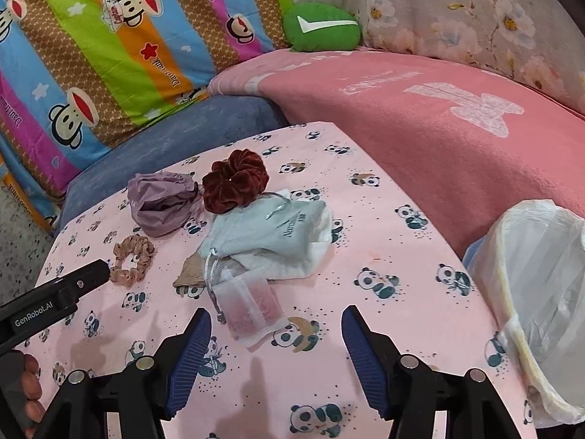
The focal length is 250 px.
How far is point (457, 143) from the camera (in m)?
0.261
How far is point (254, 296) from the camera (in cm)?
17.6
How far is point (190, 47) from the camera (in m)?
0.669
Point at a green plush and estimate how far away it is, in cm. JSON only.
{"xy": [307, 35], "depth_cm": 79.9}
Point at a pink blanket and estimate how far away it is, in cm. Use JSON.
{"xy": [470, 141], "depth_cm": 24.5}
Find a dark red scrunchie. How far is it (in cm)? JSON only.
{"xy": [235, 180], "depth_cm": 21.5}
